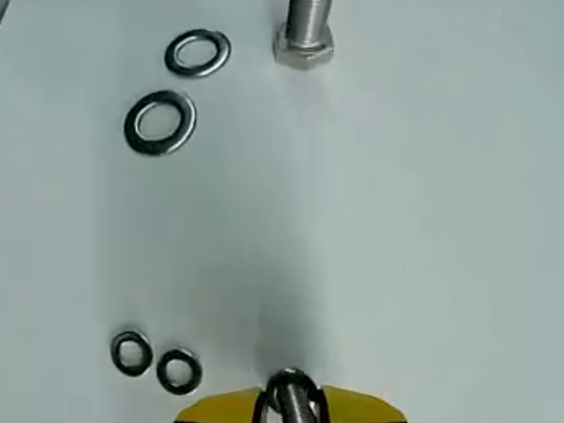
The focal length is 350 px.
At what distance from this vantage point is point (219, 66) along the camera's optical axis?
0.17 m

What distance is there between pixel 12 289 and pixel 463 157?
0.795 ft

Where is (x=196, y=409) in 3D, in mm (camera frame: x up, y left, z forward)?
(-57, 25, 86)

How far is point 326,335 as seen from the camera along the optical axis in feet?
0.45

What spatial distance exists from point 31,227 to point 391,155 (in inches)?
7.16

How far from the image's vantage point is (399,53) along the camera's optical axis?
0.18 m

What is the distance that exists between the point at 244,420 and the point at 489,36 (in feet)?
0.91

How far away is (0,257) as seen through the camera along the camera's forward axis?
0.441ft

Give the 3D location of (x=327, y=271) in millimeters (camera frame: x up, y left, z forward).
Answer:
(-25, -19, 144)

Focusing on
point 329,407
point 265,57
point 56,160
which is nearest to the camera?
point 329,407

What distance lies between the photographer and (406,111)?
0.558 feet

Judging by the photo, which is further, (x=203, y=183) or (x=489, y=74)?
(x=489, y=74)

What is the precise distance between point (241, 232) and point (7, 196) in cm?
13.1

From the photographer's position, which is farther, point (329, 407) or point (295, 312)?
point (295, 312)

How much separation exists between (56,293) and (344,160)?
5.85 inches

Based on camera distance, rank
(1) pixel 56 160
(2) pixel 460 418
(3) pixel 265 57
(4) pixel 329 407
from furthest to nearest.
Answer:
(3) pixel 265 57 > (1) pixel 56 160 > (2) pixel 460 418 > (4) pixel 329 407

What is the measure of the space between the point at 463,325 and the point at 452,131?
0.10 m

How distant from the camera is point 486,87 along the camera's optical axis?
0.18 metres

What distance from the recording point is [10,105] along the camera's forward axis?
0.16 metres

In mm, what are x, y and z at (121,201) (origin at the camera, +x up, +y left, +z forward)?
(5, 73, 147)

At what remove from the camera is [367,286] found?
0.14 m

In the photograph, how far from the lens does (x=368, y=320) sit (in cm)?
13.9

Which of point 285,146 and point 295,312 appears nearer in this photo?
point 295,312
